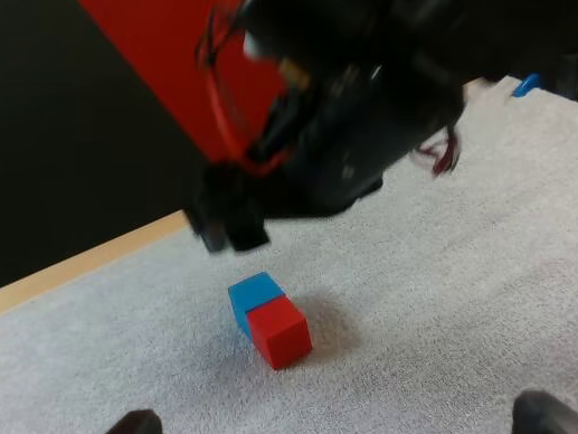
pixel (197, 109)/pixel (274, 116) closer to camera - pixel (274, 116)
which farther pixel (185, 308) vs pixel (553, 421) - pixel (185, 308)
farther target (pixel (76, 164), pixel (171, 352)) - pixel (76, 164)
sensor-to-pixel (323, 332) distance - 60.7 cm
